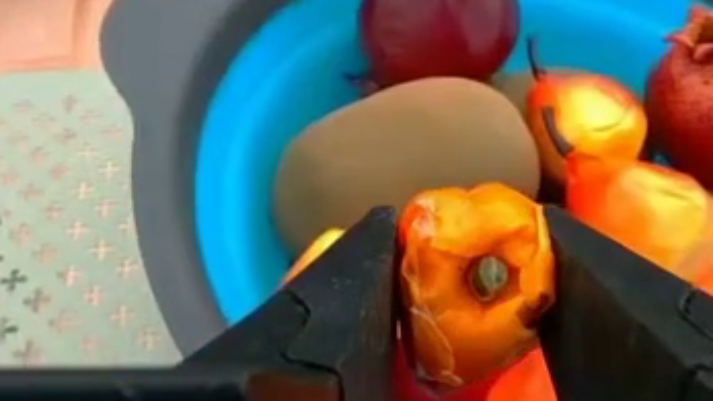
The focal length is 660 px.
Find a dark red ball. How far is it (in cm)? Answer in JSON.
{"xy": [442, 13], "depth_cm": 17.5}
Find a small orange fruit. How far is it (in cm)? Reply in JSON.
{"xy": [471, 284], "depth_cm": 9.0}
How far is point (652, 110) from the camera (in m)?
0.183
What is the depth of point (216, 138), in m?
0.158
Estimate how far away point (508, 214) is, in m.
0.092
